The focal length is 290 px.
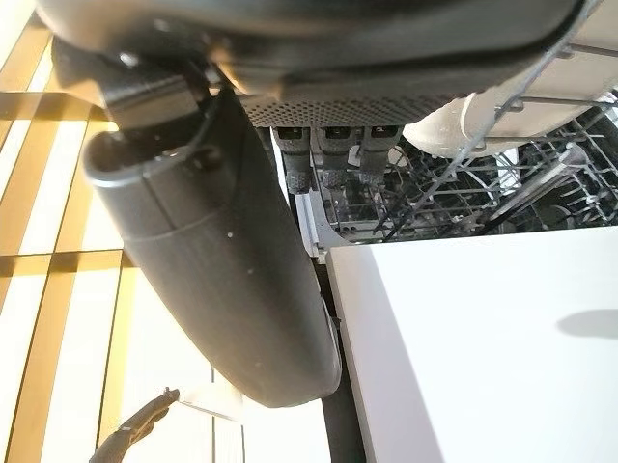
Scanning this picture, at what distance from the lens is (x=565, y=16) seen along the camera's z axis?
4.8 cm

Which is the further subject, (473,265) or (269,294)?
(473,265)

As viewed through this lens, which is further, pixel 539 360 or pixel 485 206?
pixel 485 206

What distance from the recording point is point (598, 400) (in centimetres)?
22.2

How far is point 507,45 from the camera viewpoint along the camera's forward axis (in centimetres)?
4.9

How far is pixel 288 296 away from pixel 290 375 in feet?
0.086

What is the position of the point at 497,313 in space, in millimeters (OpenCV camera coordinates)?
(160, 62, 246)

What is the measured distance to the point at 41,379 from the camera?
0.696 m

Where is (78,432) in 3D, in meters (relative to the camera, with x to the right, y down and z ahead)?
(-0.520, 0.439, 0.659)

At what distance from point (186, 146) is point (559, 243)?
0.406 m

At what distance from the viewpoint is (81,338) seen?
2.500 feet

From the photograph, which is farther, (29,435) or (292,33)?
(29,435)

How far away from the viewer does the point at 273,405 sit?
0.087m

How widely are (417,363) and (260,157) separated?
201mm

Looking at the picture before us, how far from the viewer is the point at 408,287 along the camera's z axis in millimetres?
241

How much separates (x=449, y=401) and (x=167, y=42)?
9.30 inches

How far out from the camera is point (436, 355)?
213mm
